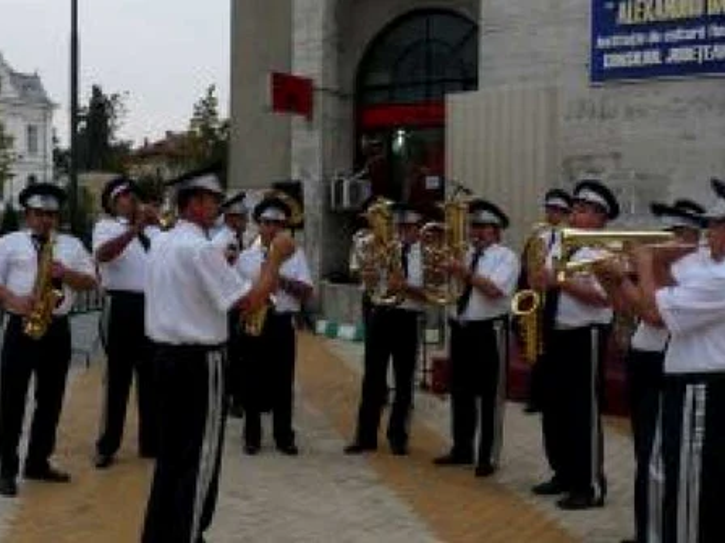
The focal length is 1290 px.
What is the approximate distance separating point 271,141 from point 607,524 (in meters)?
12.3

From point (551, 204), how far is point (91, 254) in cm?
335

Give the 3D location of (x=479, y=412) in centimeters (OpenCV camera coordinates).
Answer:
(82, 99, 914)

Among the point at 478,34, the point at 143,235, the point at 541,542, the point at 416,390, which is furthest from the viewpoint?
the point at 478,34

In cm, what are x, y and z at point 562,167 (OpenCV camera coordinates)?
(216, -113, 1417)

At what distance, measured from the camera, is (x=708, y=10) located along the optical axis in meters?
12.8

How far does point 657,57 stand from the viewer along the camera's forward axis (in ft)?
43.4

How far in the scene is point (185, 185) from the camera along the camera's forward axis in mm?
6649

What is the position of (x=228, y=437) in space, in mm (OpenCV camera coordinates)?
(-1069, 1329, 10333)

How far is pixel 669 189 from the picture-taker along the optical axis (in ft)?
44.1

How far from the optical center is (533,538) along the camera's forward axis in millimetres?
7436

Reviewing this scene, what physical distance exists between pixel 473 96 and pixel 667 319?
9.39 metres

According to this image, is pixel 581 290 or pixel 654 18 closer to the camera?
pixel 581 290

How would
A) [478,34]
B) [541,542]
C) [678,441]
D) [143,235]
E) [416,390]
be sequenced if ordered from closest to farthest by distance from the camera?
[678,441] < [541,542] < [143,235] < [416,390] < [478,34]

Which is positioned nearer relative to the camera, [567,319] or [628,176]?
[567,319]

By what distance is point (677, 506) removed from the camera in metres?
5.73

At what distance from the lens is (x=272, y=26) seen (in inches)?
755

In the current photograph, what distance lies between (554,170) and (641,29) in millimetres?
1726

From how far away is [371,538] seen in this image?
731 centimetres

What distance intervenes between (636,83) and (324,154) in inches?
216

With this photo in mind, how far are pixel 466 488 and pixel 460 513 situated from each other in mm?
670

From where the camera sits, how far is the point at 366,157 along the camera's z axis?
1818cm

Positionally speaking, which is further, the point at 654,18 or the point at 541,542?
the point at 654,18
